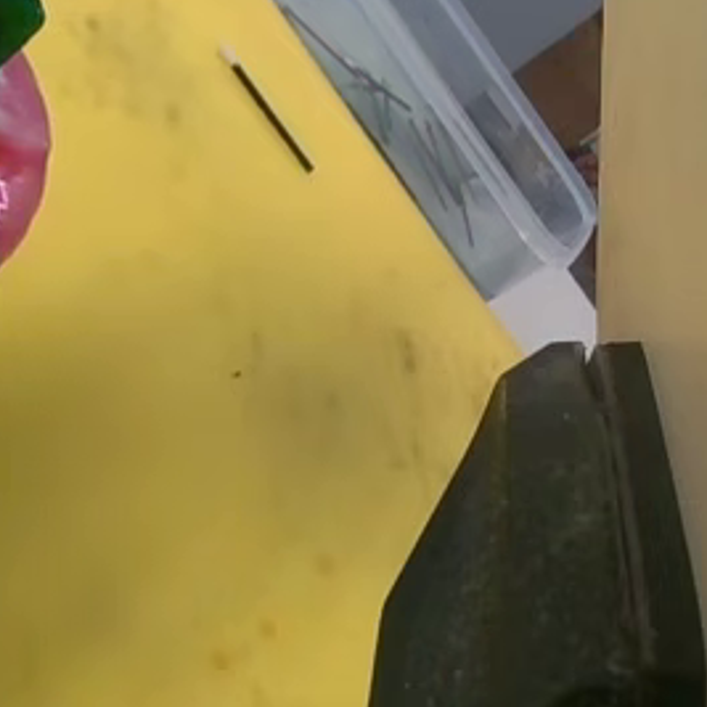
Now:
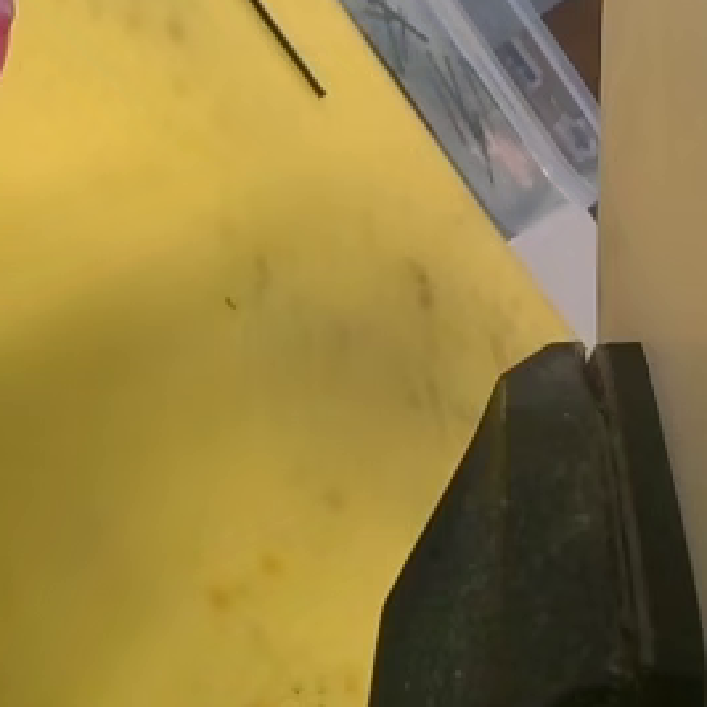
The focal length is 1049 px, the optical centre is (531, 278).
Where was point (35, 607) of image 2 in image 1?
[57, 675]
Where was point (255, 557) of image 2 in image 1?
[254, 620]
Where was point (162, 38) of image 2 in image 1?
[161, 122]
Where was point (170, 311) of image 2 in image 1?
[173, 387]
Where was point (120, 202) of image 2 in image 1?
[126, 285]
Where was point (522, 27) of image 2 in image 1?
[496, 87]
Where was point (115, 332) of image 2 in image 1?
[123, 410]
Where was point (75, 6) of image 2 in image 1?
[81, 97]
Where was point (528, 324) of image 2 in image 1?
hidden
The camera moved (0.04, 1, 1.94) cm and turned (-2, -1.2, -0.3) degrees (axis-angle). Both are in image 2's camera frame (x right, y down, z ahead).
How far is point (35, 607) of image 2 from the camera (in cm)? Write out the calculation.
In image 1: (57, 675)
Lens distortion: small
With the camera's turn undone = (57, 675) rotated by (2, 1.2, 0.3) degrees = (87, 628)
Disparity in x = 87 - 35 = 52 px
Pixels from centre = 87 - 531 = -444 px
Depth = (focal length * move right - pixels from centre * move ahead) / disparity = (1049 * 0.04 - (-444) * 1.94) / 52 = (41.96 - (-861.36)) / 52 = 903.32 / 52 = 17.4 cm
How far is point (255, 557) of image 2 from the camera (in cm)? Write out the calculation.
In image 1: (254, 620)
Lens distortion: small
With the camera's turn undone = (254, 620) rotated by (2, 1.2, 0.3) degrees = (279, 577)
Disparity in x = 279 - 255 = 24 px
Pixels from centre = 279 - 531 = -252 px
Depth = (focal length * move right - pixels from centre * move ahead) / disparity = (1049 * 0.04 - (-252) * 1.94) / 24 = (41.96 - (-488.88)) / 24 = 530.84 / 24 = 22.1 cm
